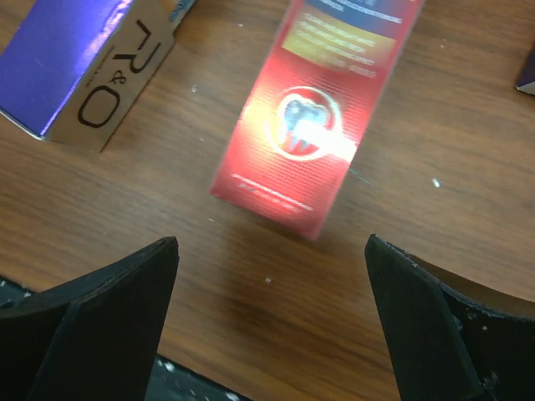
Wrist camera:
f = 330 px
Operator: If the purple carton near x=80, y=58 gets towed away from the middle of the image, which side goes first, right or left?
Robot: left
Operator: Suppose someone pokes the purple carton near x=80, y=58 so it slides right in the picture; does it go away from the centre or toward the centre of the frame?
Robot: toward the centre
